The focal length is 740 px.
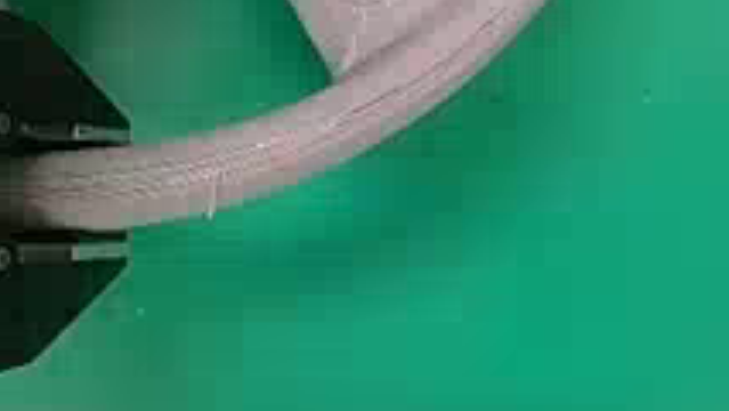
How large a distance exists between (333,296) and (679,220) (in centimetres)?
15.4

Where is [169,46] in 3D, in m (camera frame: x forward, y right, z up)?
(0.272, -0.070, 0.058)

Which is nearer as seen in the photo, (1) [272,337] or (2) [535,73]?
(1) [272,337]

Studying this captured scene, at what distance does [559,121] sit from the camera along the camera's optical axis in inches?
11.83

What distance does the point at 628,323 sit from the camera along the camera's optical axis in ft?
0.998

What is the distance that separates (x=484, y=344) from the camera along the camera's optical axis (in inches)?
11.42

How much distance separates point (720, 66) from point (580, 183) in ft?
0.288

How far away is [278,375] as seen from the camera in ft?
0.900

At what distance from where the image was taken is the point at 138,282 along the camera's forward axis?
26.7cm

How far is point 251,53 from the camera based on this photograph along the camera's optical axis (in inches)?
10.90

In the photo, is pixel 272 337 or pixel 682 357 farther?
pixel 682 357

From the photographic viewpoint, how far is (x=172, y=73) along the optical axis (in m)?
0.272

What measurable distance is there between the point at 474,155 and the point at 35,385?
0.177m

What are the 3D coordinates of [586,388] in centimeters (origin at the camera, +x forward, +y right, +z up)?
(29.9, 9.2, -7.5)

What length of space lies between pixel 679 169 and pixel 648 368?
87 mm

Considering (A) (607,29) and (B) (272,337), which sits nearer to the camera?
(B) (272,337)

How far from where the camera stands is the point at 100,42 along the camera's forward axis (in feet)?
0.880

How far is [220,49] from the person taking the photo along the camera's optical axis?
0.275 metres

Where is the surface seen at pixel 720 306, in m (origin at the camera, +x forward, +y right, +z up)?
(0.314, 0.157, -0.045)

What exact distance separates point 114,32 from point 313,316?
0.408ft

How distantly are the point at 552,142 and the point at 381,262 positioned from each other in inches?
3.41
